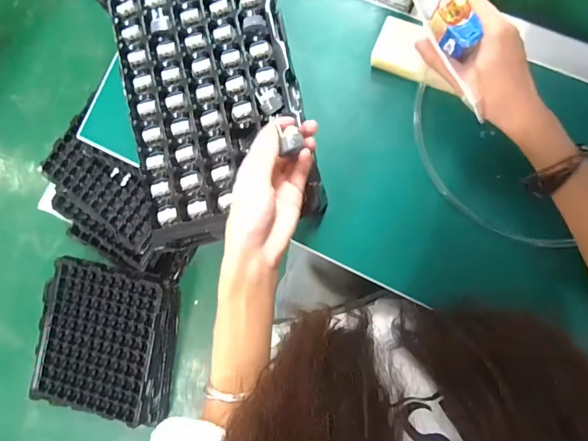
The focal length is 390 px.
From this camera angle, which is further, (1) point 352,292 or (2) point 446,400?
(1) point 352,292

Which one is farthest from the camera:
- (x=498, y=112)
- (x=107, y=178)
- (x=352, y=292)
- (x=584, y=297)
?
(x=107, y=178)

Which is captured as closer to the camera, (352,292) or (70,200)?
(352,292)

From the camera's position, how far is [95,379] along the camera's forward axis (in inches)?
48.04

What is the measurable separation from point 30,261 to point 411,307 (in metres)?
1.47

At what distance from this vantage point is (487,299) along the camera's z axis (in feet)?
1.39

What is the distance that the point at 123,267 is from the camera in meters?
1.17

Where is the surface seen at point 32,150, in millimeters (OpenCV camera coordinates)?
(-917, -256, 1407)

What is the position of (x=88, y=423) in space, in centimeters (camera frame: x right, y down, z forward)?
(-69.0, 68.0, 142.4)

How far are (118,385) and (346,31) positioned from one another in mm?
1177

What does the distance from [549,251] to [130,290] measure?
108.7 centimetres

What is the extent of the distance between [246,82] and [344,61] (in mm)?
118

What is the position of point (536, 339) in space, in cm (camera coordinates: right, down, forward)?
(25.0, 12.0, 39.6)

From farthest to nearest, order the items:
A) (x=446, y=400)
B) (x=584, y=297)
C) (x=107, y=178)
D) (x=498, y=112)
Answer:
(x=107, y=178)
(x=446, y=400)
(x=584, y=297)
(x=498, y=112)

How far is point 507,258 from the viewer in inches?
16.23

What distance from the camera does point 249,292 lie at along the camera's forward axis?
0.35 metres

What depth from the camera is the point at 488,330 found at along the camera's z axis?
1.381 feet

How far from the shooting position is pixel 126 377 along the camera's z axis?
1.20 metres

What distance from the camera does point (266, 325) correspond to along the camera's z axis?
1.222 feet

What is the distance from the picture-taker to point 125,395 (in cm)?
119.7

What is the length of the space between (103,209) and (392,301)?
0.94m

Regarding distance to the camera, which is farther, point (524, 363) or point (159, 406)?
point (159, 406)

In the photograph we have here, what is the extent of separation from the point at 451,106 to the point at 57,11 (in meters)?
1.60
